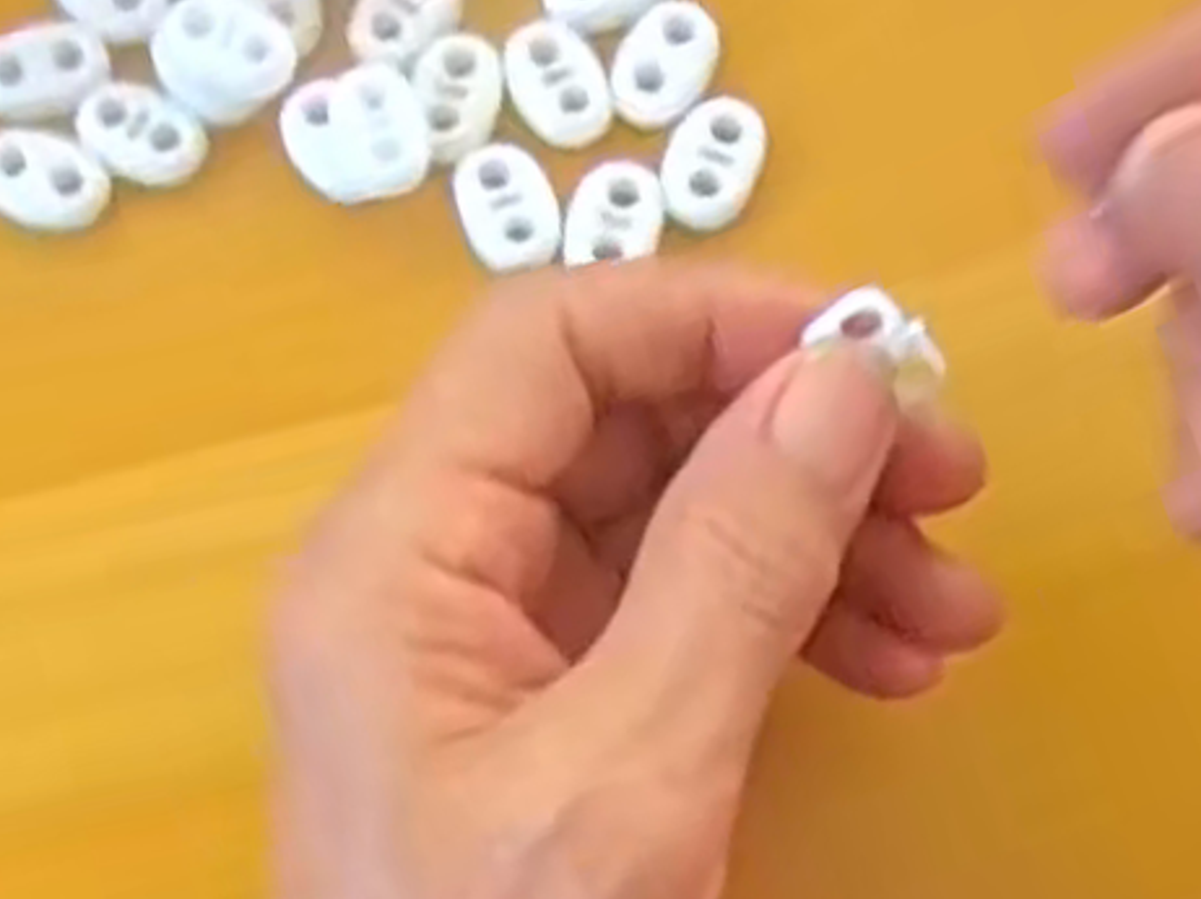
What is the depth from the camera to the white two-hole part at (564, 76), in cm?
28.5
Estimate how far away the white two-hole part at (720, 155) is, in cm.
28.2
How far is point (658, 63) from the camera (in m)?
0.28
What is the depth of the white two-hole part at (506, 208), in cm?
28.4
